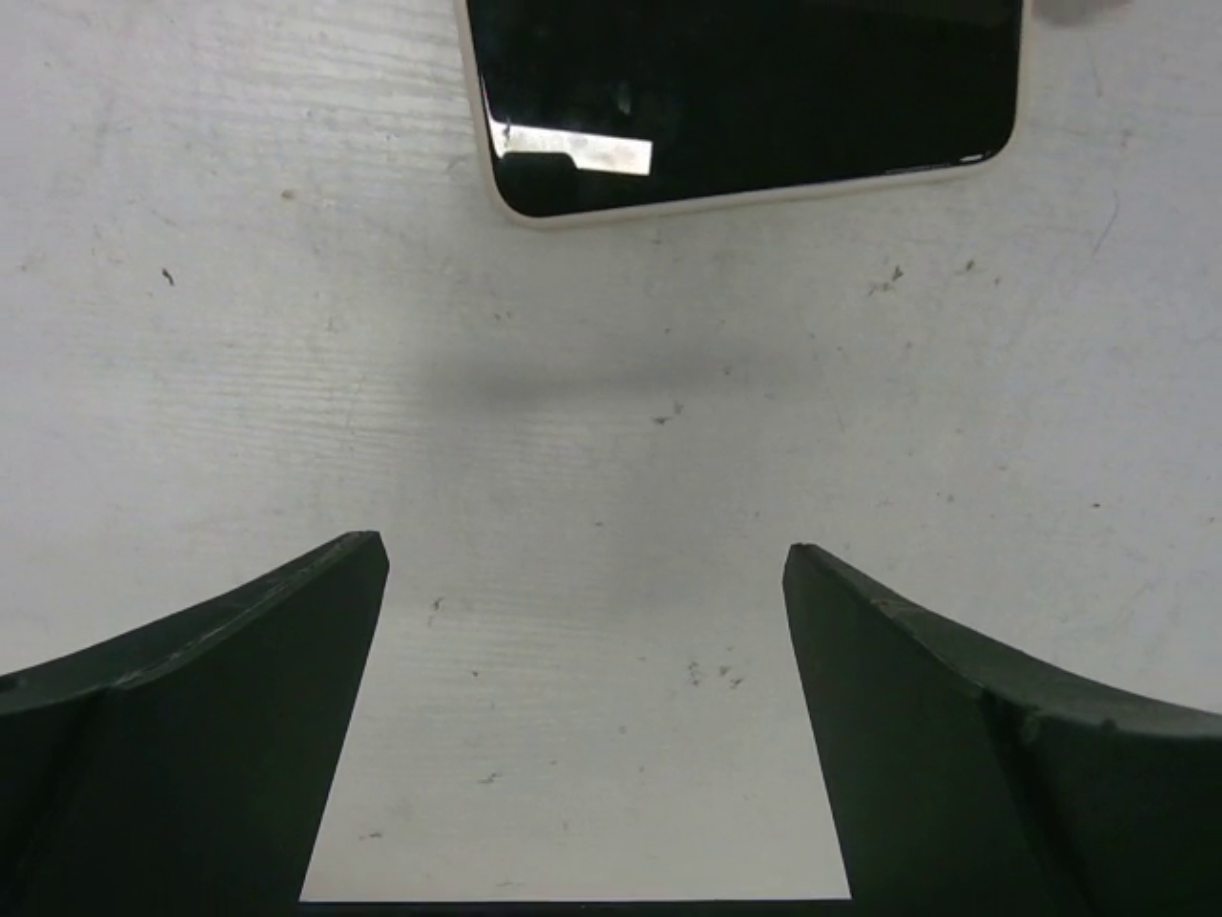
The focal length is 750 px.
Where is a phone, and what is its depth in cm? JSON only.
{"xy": [613, 106], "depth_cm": 19.5}
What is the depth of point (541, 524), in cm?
24.4
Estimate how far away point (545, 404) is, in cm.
23.0
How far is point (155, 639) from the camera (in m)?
0.09
